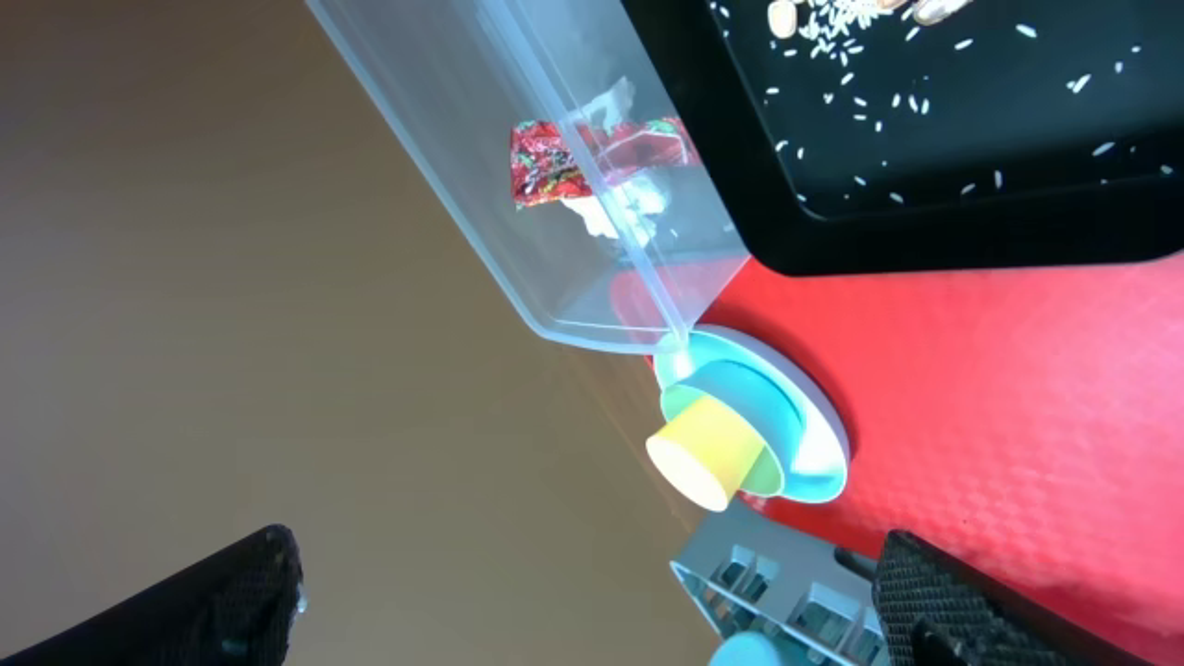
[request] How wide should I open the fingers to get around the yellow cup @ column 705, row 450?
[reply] roughly 6.9cm
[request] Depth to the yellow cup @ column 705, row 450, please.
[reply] roughly 43.0cm
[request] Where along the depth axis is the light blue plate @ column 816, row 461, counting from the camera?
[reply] roughly 46.3cm
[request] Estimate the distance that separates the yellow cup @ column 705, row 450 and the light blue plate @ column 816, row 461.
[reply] roughly 9.9cm
